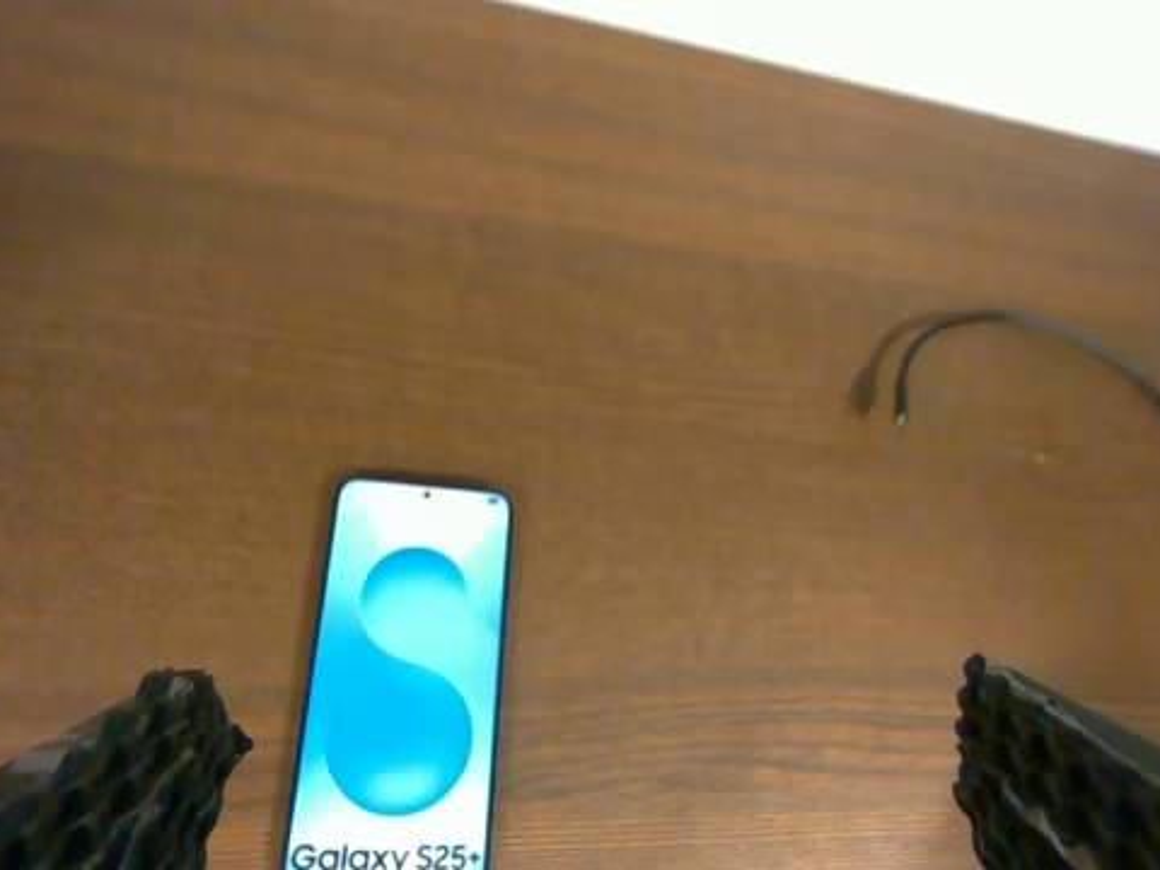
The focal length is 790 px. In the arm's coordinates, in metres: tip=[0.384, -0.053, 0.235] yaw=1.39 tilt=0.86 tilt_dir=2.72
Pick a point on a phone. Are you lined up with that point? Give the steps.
Phone: at (397, 738)
Where the gripper would land if lowered vertically: (434, 732)
Offset right in the picture ≈ -0.014 m
Offset up in the picture ≈ -0.003 m
Picture right, in the arm's axes = (cos(yaw), sin(yaw)) = (cos(1.39), sin(1.39)) = (0.180, 0.984)
Picture up, in the arm's axes = (-sin(yaw), cos(yaw)) = (-0.984, 0.180)
Move = offset right × picture right + offset up × picture up = -0.014 × (0.180, 0.984) + (-0.003) × (-0.984, 0.180) = (0.000, -0.014) m
Target = tip + move = (0.384, -0.053) + (0.000, -0.014) = (0.384, -0.067) m
Distance to move = √(0.000² + (-0.014)²) = 0.014 m
Lined up (within 0.02 m)? 0.014 < 0.02, so yes
